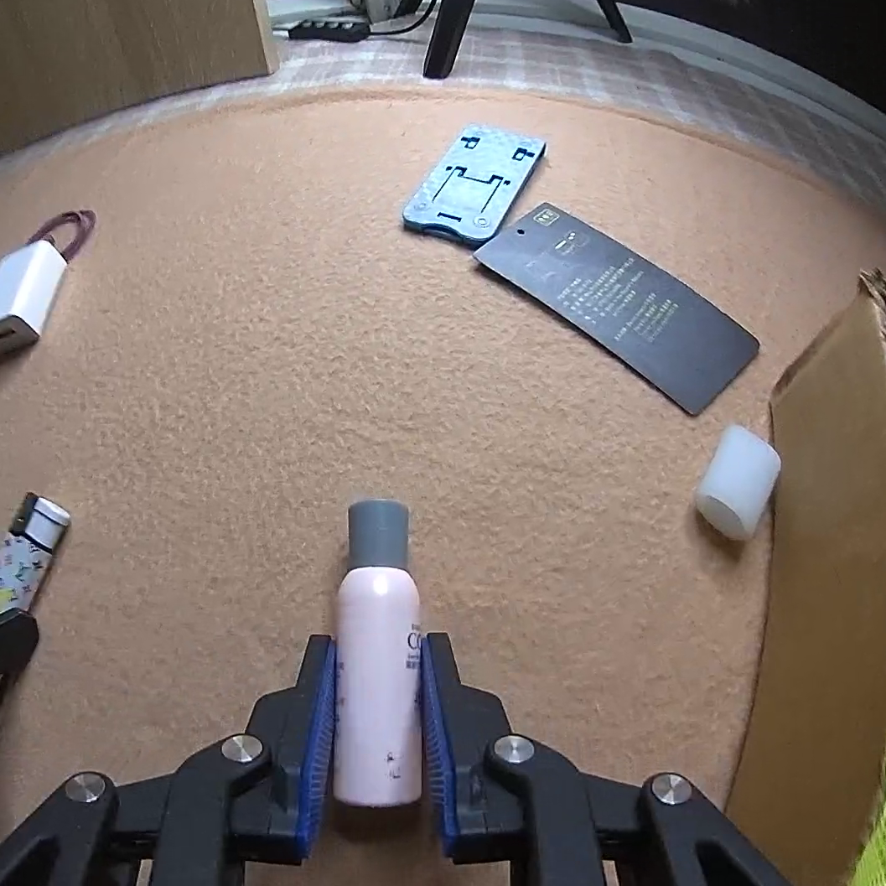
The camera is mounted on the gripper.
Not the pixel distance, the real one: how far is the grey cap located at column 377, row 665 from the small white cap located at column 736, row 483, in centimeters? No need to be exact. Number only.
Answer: 11
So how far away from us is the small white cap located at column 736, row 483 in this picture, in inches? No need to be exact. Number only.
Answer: 5
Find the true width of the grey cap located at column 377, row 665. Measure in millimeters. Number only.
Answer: 18
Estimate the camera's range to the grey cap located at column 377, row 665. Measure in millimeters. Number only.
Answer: 106
